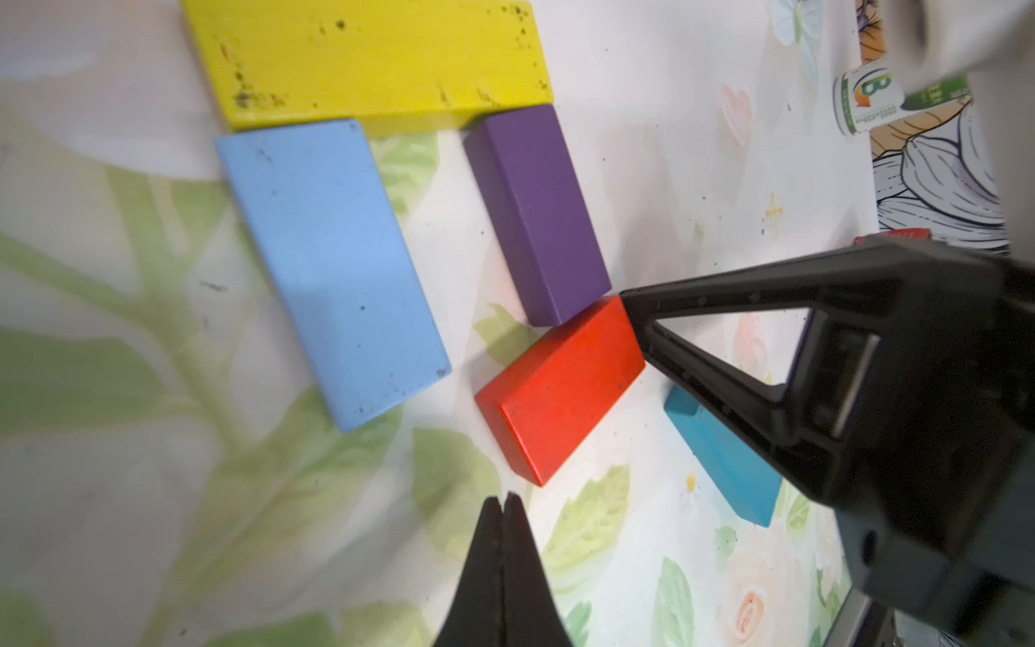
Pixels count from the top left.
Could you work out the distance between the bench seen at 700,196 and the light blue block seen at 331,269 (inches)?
approx 7.2 in

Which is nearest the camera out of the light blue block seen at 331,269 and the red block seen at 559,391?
The light blue block is nearer.

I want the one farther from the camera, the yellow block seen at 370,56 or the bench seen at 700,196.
Looks like the bench.

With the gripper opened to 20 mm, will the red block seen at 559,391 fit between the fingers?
No

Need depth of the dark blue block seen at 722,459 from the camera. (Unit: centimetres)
Around 17.1 cm.

